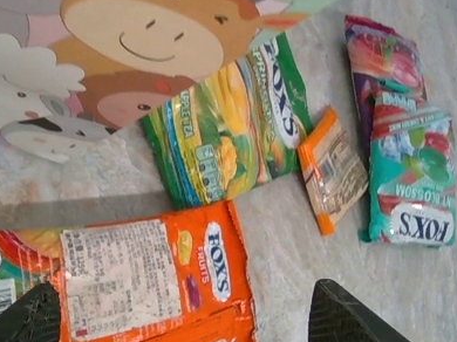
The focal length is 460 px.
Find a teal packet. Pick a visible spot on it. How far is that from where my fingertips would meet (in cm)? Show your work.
Where the fingertips would meet: at (185, 305), depth ≈ 9.6 cm
Teal packet: at (413, 179), depth ≈ 40.6 cm
Forward = object depth - fingertip depth = 40.6 - 9.6 = 31.0 cm
Right of the fingertips ≈ 20.7 cm
Down from the fingertips ≈ -0.4 cm
Distance = √(forward² + right² + down²) = √(31.0² + 20.7² + (-0.4)²) = 37.3 cm
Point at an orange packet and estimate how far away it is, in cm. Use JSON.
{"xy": [158, 323], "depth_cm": 22.0}
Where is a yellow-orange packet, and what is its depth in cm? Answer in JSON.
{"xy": [335, 175], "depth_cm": 36.6}
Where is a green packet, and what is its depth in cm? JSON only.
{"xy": [229, 136], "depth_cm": 28.3}
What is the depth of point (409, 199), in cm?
40.4
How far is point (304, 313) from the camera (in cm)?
32.8
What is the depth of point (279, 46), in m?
0.372
